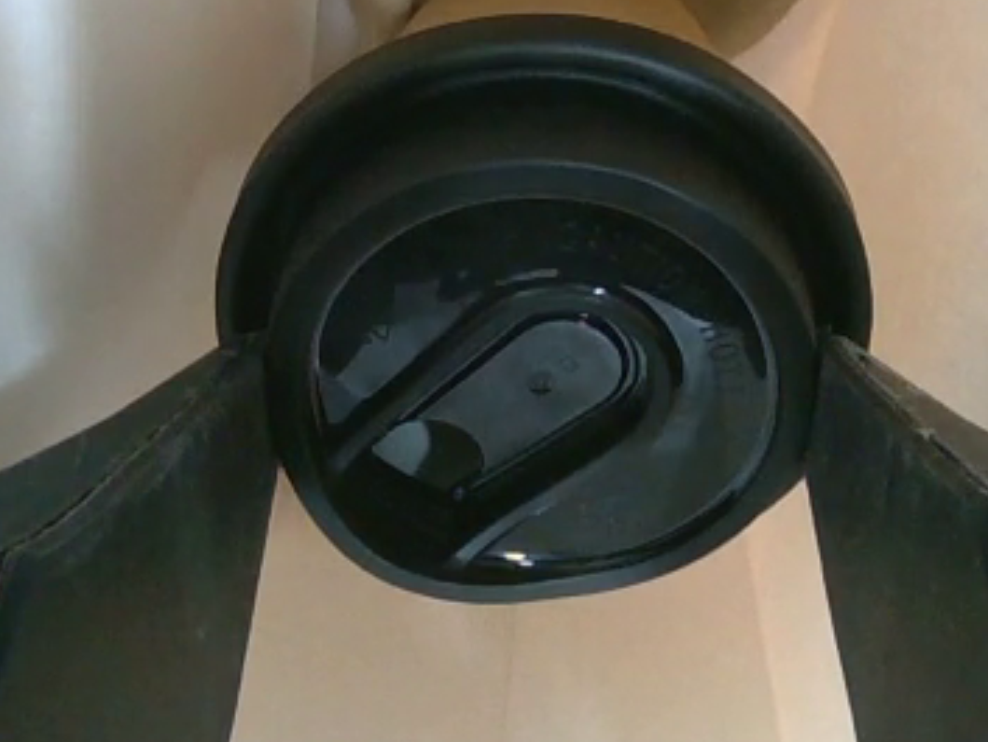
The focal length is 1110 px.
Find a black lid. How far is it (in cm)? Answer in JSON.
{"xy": [538, 250], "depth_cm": 12.5}
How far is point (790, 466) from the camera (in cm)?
13.8
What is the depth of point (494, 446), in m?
0.138
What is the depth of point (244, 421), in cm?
12.7
